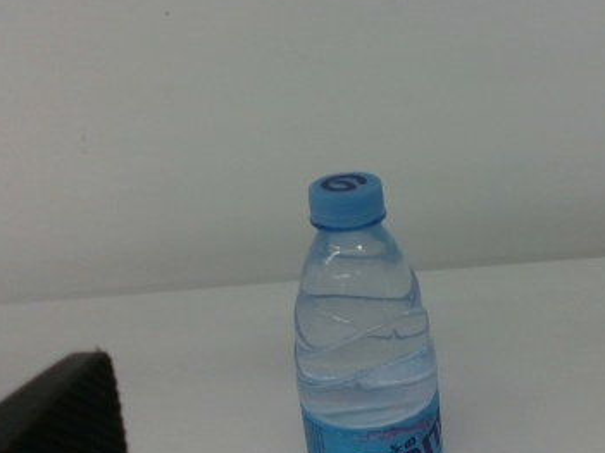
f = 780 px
Q1. distance camera the point at column 331, row 49
Measure in cm.
A1. 58.4 centimeters

Q2. distance camera the point at column 449, row 174
Measure in cm.
A2. 61.8 centimeters

Q3. distance camera the point at column 542, row 26
Measure in cm.
A3. 56.7 centimeters

Q4. distance camera the point at column 597, row 250
Measure in cm.
A4. 63.6 centimeters

Q5. distance camera the point at column 137, row 210
Measure in cm.
A5. 64.6 centimeters

Q6. distance camera the point at column 454, row 414
Measure in cm.
A6. 43.3 centimeters

Q7. how far the point at column 547, row 11 from the point at column 449, row 174
Measure in cm.
A7. 14.5 centimeters

